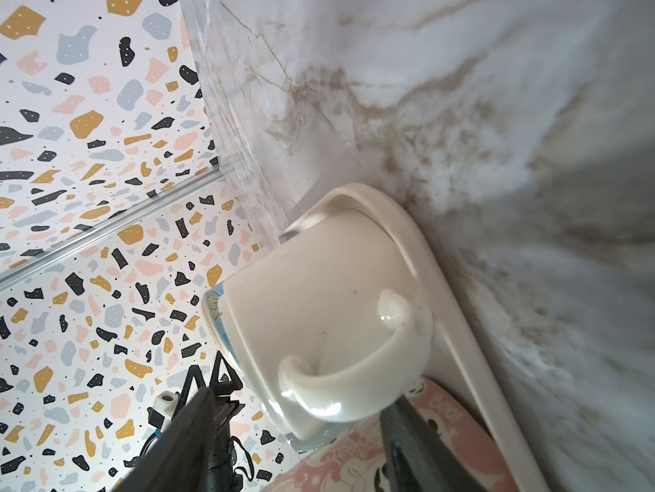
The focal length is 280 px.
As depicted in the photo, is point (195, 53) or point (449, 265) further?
point (195, 53)

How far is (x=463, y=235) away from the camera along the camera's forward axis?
9.6cm

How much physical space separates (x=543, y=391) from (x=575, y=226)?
0.199ft

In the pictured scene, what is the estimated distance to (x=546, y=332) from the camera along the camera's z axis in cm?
8.7

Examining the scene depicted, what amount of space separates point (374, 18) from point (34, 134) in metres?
0.517

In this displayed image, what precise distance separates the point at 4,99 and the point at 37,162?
5.51 inches

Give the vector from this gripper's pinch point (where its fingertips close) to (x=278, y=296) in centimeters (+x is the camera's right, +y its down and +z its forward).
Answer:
(-1.0, -3.1, 1.7)

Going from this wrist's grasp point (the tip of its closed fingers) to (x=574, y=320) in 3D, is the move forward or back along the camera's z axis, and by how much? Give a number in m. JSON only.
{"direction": "back", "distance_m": 0.017}

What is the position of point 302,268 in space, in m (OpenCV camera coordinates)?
(-0.011, 0.009, 0.117)

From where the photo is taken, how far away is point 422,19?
0.072 m

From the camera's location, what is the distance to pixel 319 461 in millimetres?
136

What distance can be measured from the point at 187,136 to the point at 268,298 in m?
0.588

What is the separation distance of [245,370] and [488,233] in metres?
0.095

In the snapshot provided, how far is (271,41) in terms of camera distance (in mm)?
145

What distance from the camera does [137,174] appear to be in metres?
0.585

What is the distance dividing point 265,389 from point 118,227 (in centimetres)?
82.9

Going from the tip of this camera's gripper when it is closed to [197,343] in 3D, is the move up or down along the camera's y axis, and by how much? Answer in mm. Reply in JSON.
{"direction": "down", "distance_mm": 216}

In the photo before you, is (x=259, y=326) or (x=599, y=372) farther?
(x=259, y=326)

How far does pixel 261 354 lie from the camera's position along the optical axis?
101 mm

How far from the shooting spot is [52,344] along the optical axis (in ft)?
2.167

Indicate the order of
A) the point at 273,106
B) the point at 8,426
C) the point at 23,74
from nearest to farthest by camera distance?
the point at 273,106, the point at 23,74, the point at 8,426

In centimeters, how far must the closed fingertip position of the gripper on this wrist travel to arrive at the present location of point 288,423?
1.2

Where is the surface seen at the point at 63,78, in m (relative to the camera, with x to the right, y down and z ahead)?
(-0.333, -0.196, 0.310)

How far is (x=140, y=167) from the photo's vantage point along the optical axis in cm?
56.8

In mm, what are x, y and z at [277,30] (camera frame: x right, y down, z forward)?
(-25, -99, 133)

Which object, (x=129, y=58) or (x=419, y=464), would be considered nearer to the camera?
(x=419, y=464)

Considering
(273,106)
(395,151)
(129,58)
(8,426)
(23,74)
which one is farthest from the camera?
(8,426)
